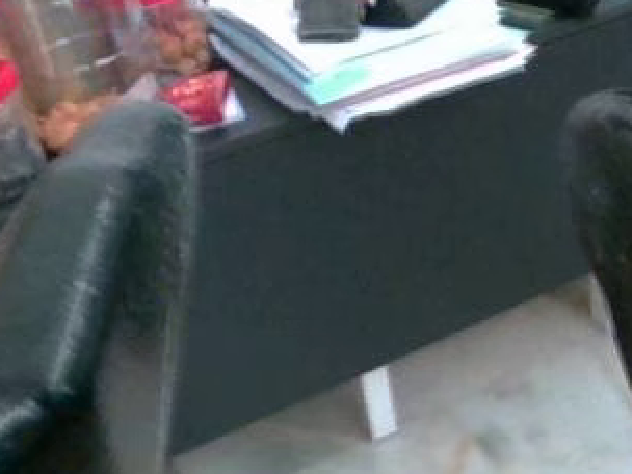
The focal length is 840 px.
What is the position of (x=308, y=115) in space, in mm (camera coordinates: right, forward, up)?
(-8, 782, 114)

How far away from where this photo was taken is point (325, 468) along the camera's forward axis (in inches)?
43.77

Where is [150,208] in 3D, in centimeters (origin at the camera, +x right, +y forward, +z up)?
(-1.4, 7.2, 0.2)

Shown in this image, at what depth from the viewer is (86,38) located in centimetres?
76.6

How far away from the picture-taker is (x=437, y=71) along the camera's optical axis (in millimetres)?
771

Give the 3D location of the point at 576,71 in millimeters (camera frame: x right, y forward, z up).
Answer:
(268, 869, 171)

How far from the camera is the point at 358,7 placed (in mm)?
798

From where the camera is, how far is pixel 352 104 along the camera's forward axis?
754 millimetres

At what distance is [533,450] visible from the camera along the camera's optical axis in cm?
108.2

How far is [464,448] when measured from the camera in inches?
43.41

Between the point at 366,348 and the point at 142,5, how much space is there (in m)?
0.435

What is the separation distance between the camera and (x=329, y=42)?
2.583 ft

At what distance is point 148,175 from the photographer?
0.073 metres

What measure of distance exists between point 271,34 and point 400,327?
0.343 meters
